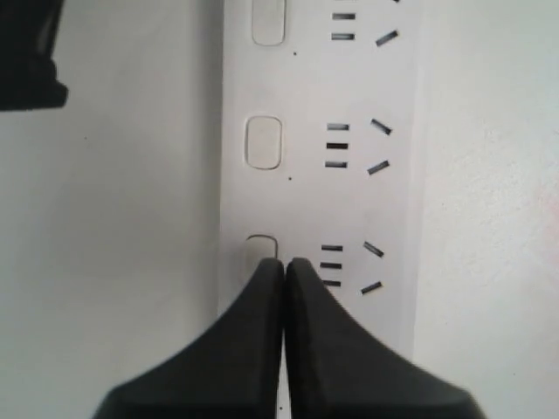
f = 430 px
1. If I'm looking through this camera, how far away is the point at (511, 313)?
about 17.3 cm
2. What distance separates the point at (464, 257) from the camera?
about 17.3 cm
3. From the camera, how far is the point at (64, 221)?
about 19.2 cm
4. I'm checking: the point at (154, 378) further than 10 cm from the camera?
no
